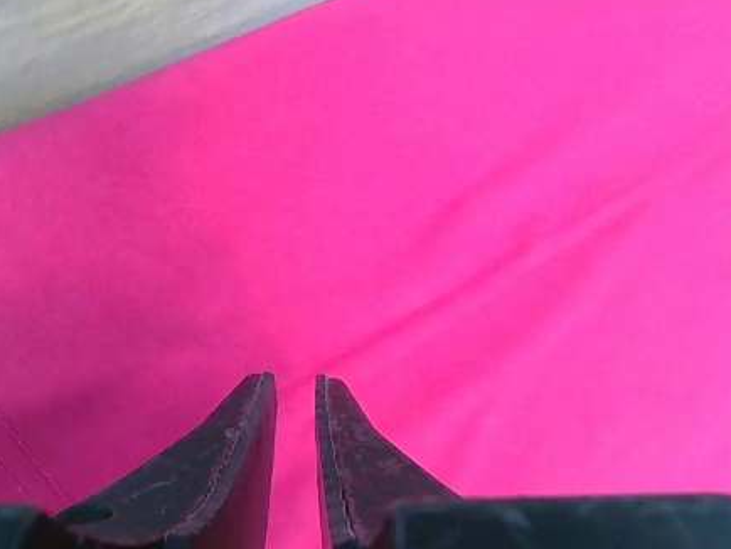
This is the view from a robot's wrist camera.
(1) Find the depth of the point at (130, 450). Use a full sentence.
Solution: Judging by eye, the point at (130, 450) is 18.1 centimeters from the camera.
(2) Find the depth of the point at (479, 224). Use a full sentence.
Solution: Judging by eye, the point at (479, 224) is 22.5 centimeters from the camera.
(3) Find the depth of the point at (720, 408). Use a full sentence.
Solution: Judging by eye, the point at (720, 408) is 29.5 centimeters from the camera.
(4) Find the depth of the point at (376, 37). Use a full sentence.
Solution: Judging by eye, the point at (376, 37) is 20.0 centimeters from the camera.
